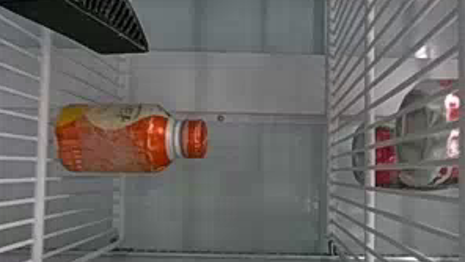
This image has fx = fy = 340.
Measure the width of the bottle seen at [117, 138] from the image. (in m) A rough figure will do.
Looks like 0.06 m.
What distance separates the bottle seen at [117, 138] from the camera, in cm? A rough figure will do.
Somewhere near 30 cm.
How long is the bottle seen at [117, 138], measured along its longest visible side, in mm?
Around 132 mm, longest side.
